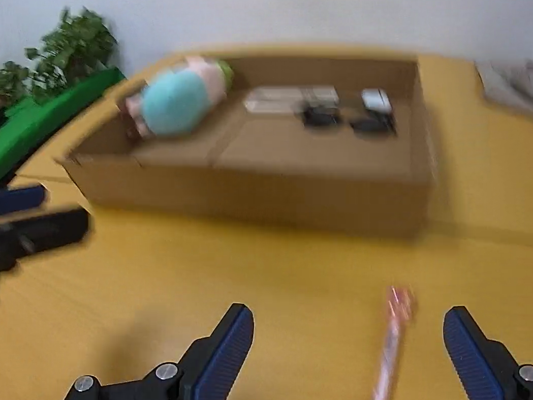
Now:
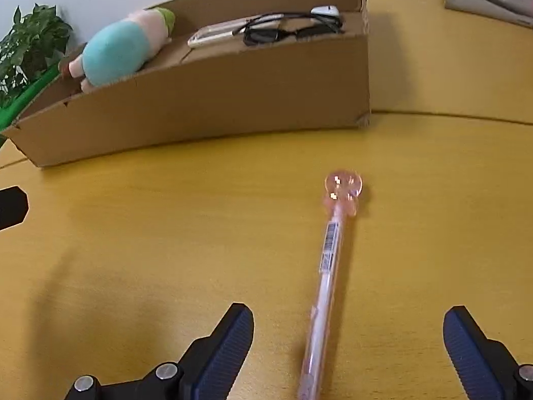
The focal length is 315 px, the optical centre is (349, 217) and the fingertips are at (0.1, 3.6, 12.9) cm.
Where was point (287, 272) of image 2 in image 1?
[350, 361]
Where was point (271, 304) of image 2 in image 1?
[336, 384]
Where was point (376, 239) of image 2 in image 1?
[421, 340]
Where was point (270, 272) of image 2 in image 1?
[336, 360]
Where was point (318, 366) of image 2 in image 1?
out of view
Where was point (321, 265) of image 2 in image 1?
[382, 361]
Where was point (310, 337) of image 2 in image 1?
out of view
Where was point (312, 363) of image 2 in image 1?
out of view
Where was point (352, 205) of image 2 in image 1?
[406, 315]
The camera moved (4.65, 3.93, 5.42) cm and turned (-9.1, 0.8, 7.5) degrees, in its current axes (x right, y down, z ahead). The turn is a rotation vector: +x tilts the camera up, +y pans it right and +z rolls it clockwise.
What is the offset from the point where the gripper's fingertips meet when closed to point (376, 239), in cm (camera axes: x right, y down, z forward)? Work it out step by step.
Same point in image 1: (421, 340)
Lens distortion: too large to triangulate
Depth by eye ≈ 18.8 cm
Right of the camera = (x - centre x) · depth / focal length = (376 - 349) · 18.8 / 315 = 1.6 cm
Down from the camera = (y - centre y) · depth / focal length = (239 - 217) · 18.8 / 315 = 1.3 cm
Offset = (right, down, depth) - fingertips = (1.6, 1.3, 18.8) - (0.1, 3.6, 12.9) = (1.5, -2.3, 5.9) cm
Is that point where the fingertips would close? no
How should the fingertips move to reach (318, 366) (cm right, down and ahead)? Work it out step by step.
Same point in image 1: out of view, so can't triangulate
Depth by eye ≈ 13.6 cm
Right of the camera ≈ -1.4 cm
Down from the camera ≈ 7.0 cm
Offset = (right, down, depth) - fingertips = (-1.4, 7.0, 13.6) - (0.1, 3.6, 12.9) = (-1.5, 3.4, 0.7) cm
Is that point where the fingertips would close? no
